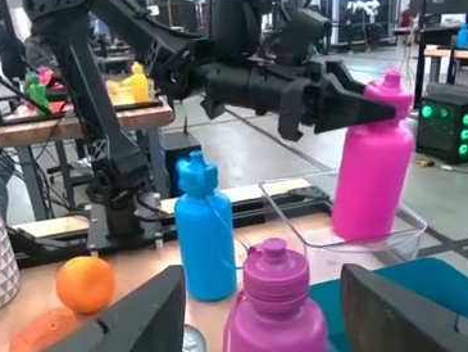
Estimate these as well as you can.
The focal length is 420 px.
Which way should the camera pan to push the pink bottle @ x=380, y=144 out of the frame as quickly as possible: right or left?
Left
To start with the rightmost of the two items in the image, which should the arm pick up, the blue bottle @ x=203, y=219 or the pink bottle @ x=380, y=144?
The pink bottle
